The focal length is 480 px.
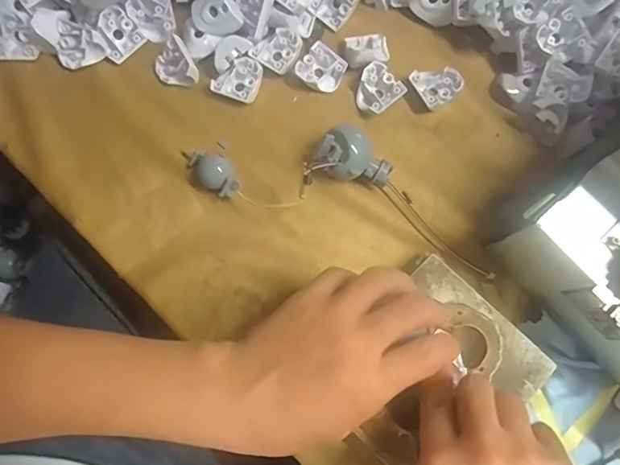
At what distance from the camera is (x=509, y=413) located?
0.233m

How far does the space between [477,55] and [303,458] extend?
0.319 m

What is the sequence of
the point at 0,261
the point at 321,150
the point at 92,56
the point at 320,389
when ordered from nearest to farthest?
the point at 320,389 → the point at 321,150 → the point at 92,56 → the point at 0,261

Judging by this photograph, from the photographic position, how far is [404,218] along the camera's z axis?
1.104ft

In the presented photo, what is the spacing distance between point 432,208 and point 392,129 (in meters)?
0.066

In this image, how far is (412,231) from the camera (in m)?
0.334

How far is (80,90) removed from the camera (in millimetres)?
354

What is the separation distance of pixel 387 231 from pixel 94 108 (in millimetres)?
233

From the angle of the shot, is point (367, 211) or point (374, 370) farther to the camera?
point (367, 211)

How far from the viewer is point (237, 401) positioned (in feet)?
0.729

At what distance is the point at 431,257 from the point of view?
30.8 centimetres

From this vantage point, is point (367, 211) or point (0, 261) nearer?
point (367, 211)

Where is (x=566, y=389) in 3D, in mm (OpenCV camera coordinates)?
(168, 103, 312)

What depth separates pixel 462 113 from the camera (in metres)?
0.359

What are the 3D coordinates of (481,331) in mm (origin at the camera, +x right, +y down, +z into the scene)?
(106, 61, 295)

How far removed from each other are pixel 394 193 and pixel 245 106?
0.126 meters

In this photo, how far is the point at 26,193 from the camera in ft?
1.850

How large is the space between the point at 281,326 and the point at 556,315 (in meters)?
0.196

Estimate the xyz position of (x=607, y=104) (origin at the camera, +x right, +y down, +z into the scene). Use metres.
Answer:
(0.211, -0.091, 0.339)

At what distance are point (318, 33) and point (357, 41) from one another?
0.032m

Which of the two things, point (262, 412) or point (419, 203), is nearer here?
point (262, 412)

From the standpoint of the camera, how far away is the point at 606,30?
1.122 ft

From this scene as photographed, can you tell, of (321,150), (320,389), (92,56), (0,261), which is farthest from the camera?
(0,261)
